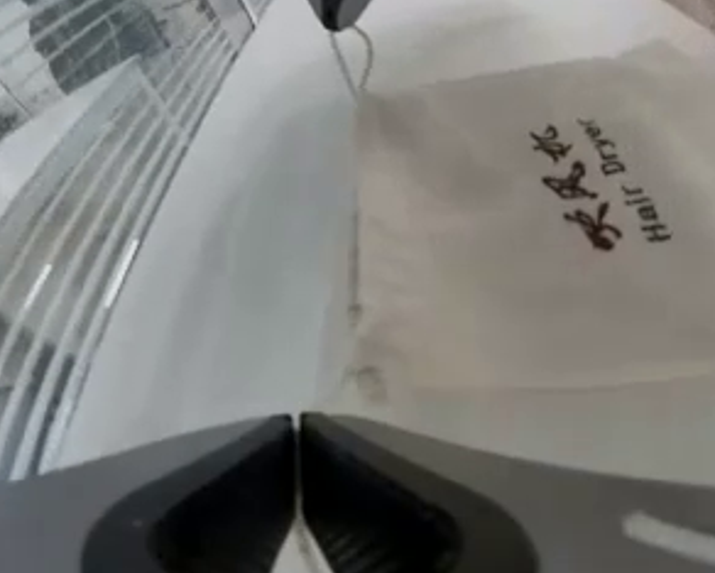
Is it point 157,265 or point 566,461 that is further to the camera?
point 157,265

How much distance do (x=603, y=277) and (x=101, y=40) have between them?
479mm

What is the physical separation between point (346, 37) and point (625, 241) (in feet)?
1.45

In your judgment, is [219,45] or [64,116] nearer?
[64,116]

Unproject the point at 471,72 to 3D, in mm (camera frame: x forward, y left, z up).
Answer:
(317, -115, 198)

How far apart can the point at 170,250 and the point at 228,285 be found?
0.09 metres

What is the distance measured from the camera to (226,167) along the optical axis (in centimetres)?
34.0

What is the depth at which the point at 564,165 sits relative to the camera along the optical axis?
0.734ft

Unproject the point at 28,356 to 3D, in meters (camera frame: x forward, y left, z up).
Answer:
(0.202, 0.232, -0.058)

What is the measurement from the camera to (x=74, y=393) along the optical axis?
0.743 ft

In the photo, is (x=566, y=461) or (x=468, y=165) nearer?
(x=566, y=461)

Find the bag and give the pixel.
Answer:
(647, 317)

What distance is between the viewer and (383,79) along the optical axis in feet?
1.16

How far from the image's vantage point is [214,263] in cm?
26.7

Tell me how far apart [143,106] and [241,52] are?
30.8 cm

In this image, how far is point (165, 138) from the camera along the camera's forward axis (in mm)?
368

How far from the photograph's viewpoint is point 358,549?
86 mm

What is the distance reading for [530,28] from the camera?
344 millimetres
